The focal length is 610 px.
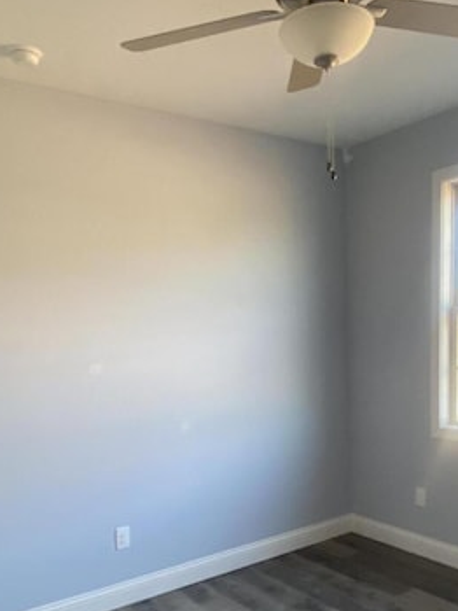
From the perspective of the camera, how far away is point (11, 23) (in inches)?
105

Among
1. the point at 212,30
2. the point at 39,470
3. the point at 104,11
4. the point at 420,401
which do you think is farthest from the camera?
the point at 420,401

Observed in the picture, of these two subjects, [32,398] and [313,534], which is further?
[313,534]

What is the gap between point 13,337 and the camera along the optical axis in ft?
10.1

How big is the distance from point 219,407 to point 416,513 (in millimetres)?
1498

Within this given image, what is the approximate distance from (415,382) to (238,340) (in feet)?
3.85

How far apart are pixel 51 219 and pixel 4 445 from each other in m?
1.13

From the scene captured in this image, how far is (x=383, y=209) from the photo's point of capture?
411 cm

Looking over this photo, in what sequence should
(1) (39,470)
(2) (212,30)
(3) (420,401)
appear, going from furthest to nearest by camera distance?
(3) (420,401), (1) (39,470), (2) (212,30)

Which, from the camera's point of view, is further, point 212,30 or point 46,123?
point 46,123

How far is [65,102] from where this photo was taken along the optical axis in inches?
131

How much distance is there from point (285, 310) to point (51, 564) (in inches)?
81.9

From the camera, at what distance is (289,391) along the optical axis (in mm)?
4008

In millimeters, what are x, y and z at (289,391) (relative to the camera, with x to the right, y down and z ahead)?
(416, 603, 4008)

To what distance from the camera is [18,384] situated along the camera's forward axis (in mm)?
3070

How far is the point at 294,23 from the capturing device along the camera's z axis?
68.6 inches

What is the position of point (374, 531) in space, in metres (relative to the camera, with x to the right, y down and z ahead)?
(1.05, 1.62, 4.04)

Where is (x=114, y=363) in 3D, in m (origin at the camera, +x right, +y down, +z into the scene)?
(-0.60, 0.35, 3.35)

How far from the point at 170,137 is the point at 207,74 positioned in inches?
23.3

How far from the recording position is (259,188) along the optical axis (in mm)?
3963

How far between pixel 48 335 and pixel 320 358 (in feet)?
6.14

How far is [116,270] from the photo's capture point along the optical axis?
133 inches
